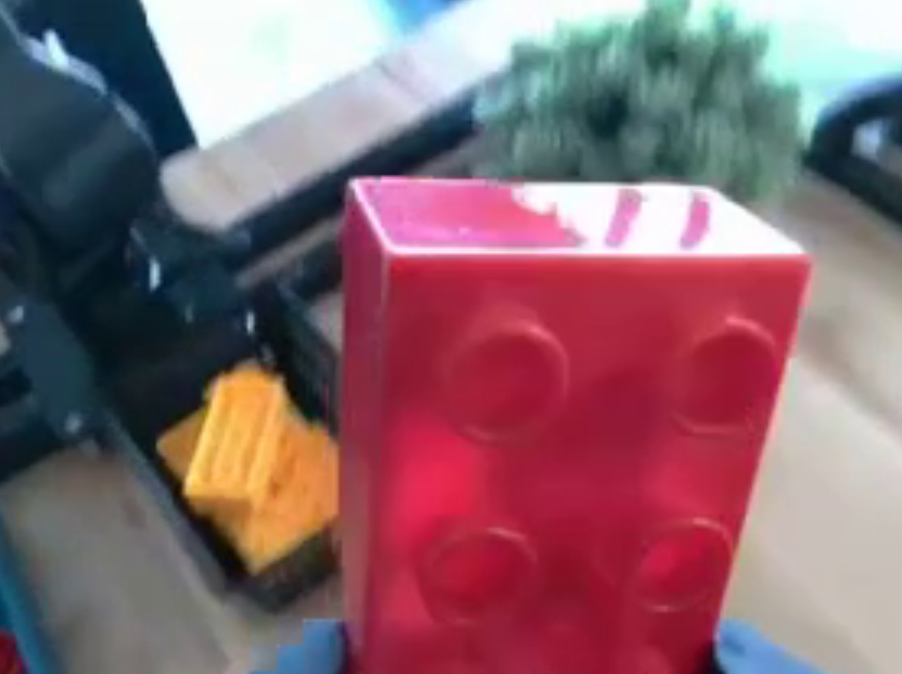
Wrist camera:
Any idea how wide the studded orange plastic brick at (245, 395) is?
4.0 cm.

